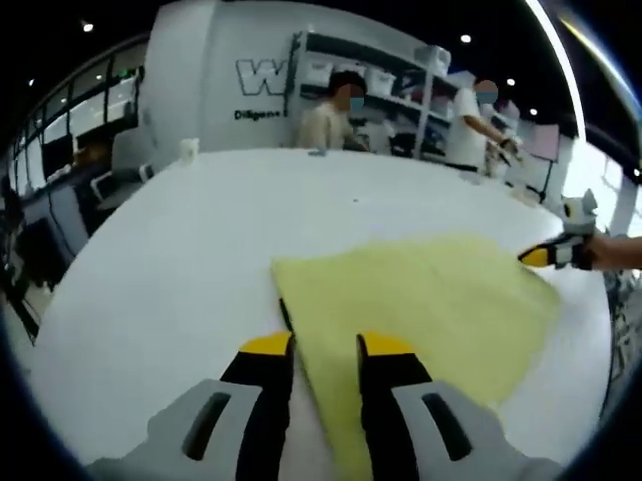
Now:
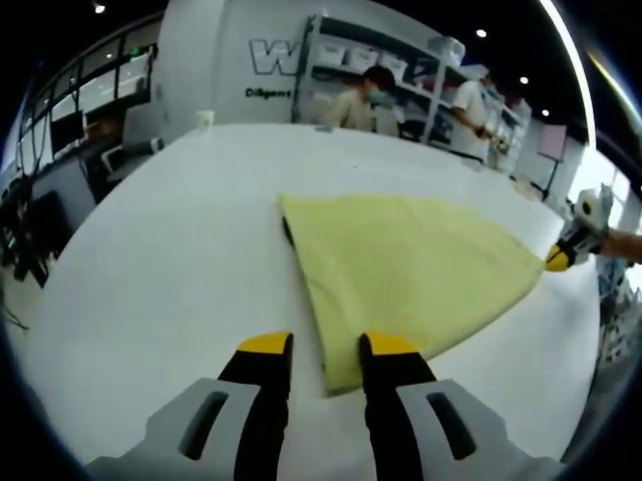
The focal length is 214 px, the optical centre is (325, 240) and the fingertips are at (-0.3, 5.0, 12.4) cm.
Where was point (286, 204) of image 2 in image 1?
[282, 278]
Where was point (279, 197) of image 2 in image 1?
[274, 265]
